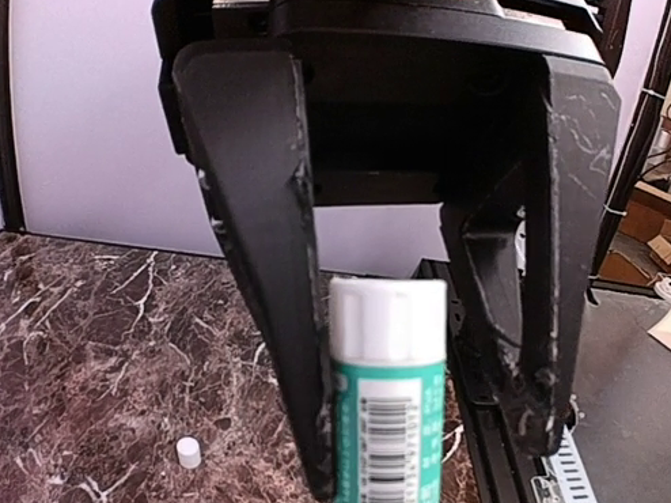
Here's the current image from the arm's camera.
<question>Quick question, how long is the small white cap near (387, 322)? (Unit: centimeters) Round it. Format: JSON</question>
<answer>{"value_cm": 2}</answer>
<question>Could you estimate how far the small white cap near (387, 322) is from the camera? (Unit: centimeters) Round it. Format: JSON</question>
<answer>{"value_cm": 7}</answer>
